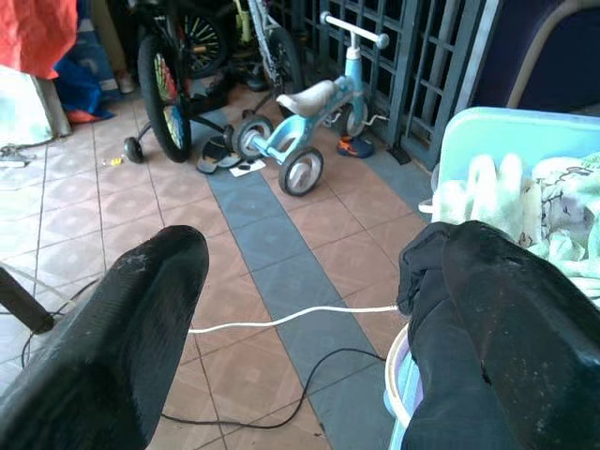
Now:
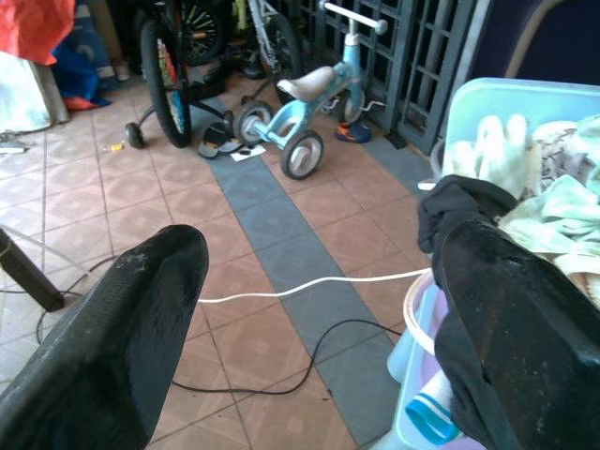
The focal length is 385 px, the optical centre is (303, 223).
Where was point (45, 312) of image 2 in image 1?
[32, 334]
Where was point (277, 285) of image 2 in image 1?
[271, 309]
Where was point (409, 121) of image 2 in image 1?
[413, 135]
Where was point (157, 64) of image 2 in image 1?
[154, 79]
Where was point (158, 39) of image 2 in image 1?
[158, 54]
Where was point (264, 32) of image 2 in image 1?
[266, 45]
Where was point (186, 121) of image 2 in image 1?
[185, 135]
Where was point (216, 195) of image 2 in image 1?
[213, 212]
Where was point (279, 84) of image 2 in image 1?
[278, 99]
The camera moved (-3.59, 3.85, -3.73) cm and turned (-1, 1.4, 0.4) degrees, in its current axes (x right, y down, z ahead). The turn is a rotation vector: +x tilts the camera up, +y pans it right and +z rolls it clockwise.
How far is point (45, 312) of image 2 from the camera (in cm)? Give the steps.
Match in image 1: (32, 334)
Lens distortion: small
Corrected for the turn = (32, 334) rotated by (1, -1.4, -0.4) degrees = (20, 331)
Shift in x = 20 − 45 = -25 px
Pixels from centre = 20 − 303 = -283 px
Depth = (focal length × move right − pixels from centre × move ahead) ÷ shift = (385 × (-3.59) − (-283) × (-3.73)) ÷ (-25) = (-1382.15 − 1055.59) ÷ (-25) = -2437.74 ÷ (-25) = 97.5 cm
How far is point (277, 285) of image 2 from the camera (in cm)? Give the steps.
Match in image 1: (271, 309)
Lens distortion: small
Corrected for the turn = (271, 309) rotated by (1, -1.4, -0.4) degrees = (262, 302)
Shift in y = 302 − 285 = 17 px
Pixels from centre = 302 − 223 = 79 px
Depth = (focal length × move down − pixels from centre × move ahead) ÷ shift = (385 × 3.85 − 79 × (-3.73)) ÷ 17 = (1482.25 − (-294.67)) ÷ 17 = 1776.92 ÷ 17 = 104.5 cm
